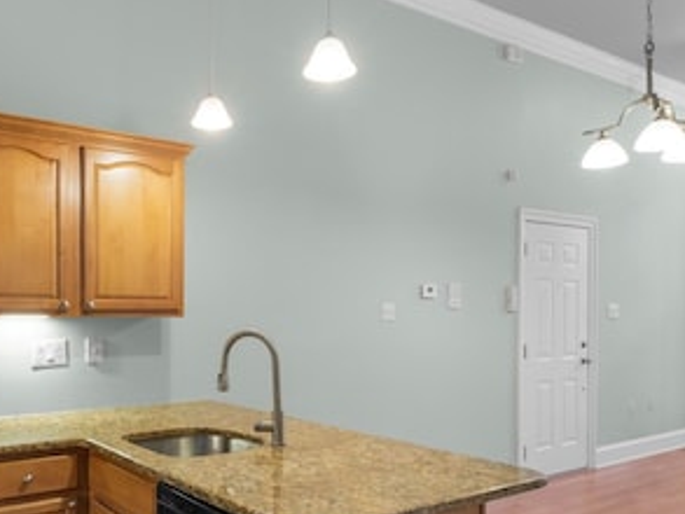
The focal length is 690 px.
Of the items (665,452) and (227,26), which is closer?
(227,26)

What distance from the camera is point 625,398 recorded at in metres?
6.45

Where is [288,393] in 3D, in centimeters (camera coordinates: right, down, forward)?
(-32, 77, 385)

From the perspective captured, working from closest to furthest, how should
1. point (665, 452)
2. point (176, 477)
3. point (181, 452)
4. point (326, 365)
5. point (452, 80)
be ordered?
point (176, 477) < point (181, 452) < point (326, 365) < point (452, 80) < point (665, 452)

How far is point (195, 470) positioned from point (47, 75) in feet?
6.63

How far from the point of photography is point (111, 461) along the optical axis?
7.50 feet

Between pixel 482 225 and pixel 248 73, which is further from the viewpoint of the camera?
pixel 482 225

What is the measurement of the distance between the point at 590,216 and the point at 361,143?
256 centimetres

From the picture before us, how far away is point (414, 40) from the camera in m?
4.70

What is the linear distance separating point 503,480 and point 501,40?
13.1 ft

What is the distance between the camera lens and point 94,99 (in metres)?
3.17

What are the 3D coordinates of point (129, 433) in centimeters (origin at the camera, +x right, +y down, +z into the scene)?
(-83, 69, 256)

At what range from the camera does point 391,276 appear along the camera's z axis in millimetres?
4476

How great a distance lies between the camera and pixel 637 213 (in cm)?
662

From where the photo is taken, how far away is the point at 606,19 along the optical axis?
5491mm

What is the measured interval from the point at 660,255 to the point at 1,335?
596 cm

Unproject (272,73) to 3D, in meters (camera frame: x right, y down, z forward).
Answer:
(-0.41, -1.01, 3.86)

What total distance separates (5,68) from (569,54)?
4.42m

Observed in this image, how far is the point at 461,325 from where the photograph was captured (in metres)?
4.95

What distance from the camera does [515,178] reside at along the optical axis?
212 inches

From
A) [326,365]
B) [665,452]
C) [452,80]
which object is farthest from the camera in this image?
[665,452]

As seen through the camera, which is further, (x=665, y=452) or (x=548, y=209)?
(x=665, y=452)

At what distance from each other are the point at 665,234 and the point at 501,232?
8.08ft
